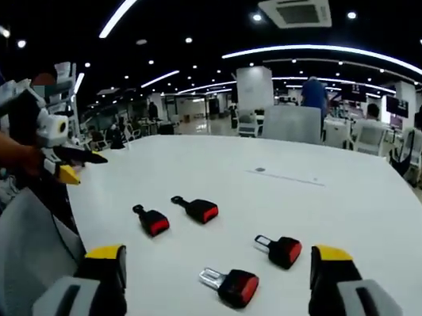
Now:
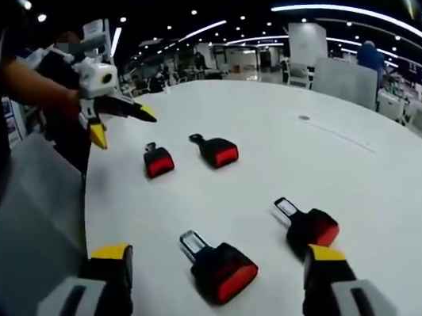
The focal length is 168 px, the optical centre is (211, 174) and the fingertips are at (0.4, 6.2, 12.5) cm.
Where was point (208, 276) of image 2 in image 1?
[230, 291]
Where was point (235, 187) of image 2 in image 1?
[223, 234]
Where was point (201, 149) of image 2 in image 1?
[186, 209]
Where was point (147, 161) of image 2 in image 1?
[147, 223]
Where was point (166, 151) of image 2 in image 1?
[160, 214]
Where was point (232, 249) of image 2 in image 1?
[239, 271]
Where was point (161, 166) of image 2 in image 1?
[159, 227]
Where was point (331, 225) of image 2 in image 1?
[296, 244]
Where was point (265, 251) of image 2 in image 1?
[257, 270]
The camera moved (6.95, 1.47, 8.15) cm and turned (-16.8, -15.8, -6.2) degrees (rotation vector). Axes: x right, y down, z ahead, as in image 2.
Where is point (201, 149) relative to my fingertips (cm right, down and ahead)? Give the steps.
In image 1: (186, 209)
Lens distortion: small
With the camera's turn undone = (186, 209) rotated by (16.8, 15.8, 6.2) degrees = (232, 159)
Parallax in x = 232 − 201 = 31 px
Pixels from centre = 232 − 211 = 21 px
Depth = (focal length × move right − pixels from centre × move ahead) / parallax = (168 × 6.95 − 21 × 8.15) / 31 = (1167.6 − 171.15) / 31 = 996.45 / 31 = 32.1 cm
Right of the camera = (x − centre x) × depth / focal length = (201 − 211) × 32.1 / 168 = -1.9 cm
Down from the camera = (y − centre y) × depth / focal length = (149 − 174) × 32.1 / 168 = -4.8 cm
From the fingertips = (right, down, depth) − fingertips = (-1.9, -4.8, 32.1) − (0.4, 6.2, 12.5) = (-2.3, -11.0, 19.6) cm
Between the fingers? no
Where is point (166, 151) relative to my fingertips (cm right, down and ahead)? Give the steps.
In image 1: (160, 214)
Lens distortion: small
With the camera's turn undone = (160, 214) rotated by (16.8, 15.8, 6.2) degrees = (207, 160)
Parallax in x = 207 − 166 = 41 px
Pixels from centre = 207 − 211 = -4 px
Depth = (focal length × move right − pixels from centre × move ahead) / parallax = (168 × 6.95 − (-4) × 8.15) / 41 = (1167.6 − (-32.6)) / 41 = 1200.2 / 41 = 29.3 cm
Right of the camera ≈ -8.0 cm
Down from the camera ≈ -4.1 cm
From the fingertips = (right, down, depth) − fingertips = (-8.0, -4.1, 29.3) − (0.4, 6.2, 12.5) = (-8.4, -10.3, 16.8) cm
Between the fingers? no
